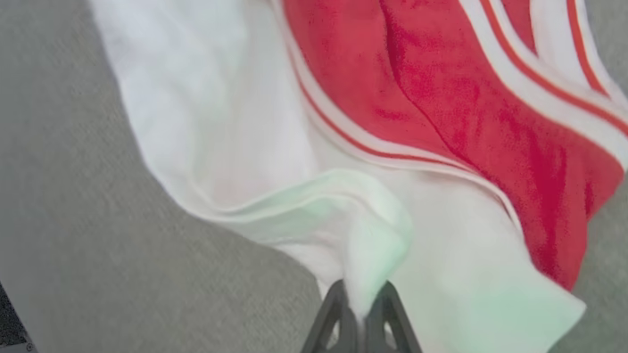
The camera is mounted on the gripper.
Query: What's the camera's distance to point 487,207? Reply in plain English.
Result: Looks like 6.0 inches.
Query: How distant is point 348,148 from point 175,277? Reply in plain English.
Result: Just about 3.7 inches.
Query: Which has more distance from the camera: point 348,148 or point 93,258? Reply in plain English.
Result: Point 93,258 is farther.
